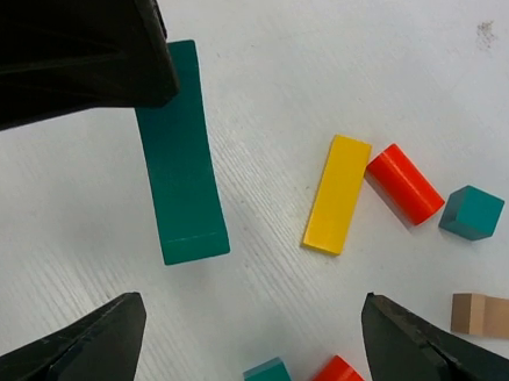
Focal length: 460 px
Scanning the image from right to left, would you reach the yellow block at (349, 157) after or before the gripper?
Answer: before
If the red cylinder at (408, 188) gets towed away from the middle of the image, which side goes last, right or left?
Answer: left
